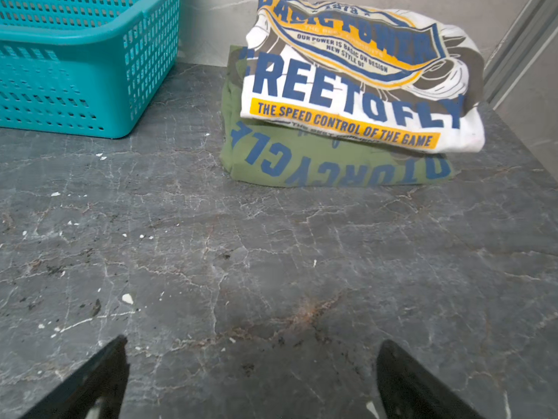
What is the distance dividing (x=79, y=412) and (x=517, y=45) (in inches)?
21.93

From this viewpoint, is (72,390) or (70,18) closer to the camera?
(72,390)

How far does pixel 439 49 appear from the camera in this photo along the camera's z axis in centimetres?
24.1

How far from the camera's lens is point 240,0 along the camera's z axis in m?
0.34

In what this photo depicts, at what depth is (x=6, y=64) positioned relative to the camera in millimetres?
182

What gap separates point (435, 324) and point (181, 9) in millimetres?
450

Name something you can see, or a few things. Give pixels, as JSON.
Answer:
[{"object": "teal plastic basket", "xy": [24, 29]}]

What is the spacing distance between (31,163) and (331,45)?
292 millimetres

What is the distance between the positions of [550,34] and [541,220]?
0.884 ft

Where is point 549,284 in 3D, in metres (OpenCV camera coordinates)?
(0.204, 0.053, 0.212)

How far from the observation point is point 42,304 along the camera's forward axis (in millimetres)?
151

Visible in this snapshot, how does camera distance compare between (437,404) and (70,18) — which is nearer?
(437,404)

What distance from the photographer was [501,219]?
9.74 inches

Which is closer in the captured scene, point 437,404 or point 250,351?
point 437,404

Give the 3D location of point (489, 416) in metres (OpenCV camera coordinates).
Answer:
(0.116, 0.107, 0.153)

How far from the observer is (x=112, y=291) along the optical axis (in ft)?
0.53

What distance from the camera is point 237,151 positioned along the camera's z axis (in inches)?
8.34

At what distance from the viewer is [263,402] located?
0.14 m
